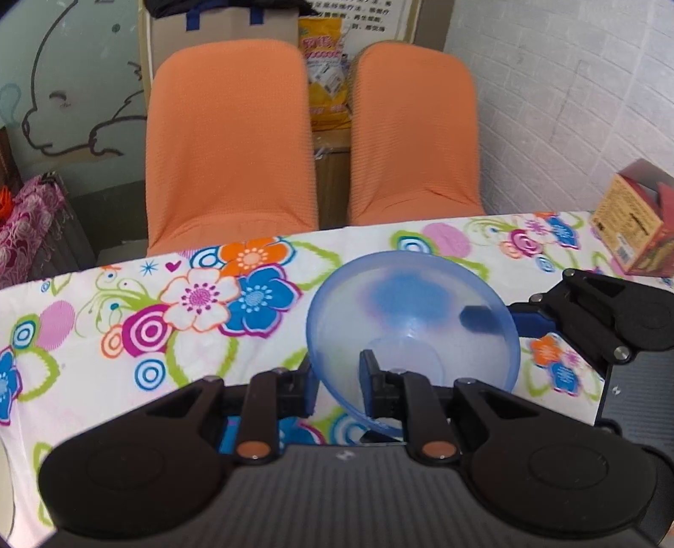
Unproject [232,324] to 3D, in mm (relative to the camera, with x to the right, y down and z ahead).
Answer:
(-83, 39, 238)

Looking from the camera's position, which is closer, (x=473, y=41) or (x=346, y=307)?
(x=346, y=307)

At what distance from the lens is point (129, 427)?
0.197 ft

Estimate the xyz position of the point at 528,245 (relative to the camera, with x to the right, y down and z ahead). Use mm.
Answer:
(241, -38, 346)

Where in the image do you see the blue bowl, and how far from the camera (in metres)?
(413, 312), 0.168 metres

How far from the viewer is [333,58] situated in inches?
33.69

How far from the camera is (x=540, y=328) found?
5.36 inches

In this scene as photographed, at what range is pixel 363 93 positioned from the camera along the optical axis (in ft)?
2.06

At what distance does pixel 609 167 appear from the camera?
493mm

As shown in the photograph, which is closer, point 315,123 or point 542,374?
point 542,374

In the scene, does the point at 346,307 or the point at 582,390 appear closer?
the point at 346,307

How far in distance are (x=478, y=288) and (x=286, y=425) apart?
147 mm

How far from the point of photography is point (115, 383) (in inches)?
7.42

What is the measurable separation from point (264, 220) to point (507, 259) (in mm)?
516

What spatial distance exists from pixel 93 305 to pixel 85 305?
11 millimetres

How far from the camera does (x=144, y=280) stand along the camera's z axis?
0.26 metres

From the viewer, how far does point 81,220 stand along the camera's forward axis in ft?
3.49

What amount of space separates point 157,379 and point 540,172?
36.84 inches
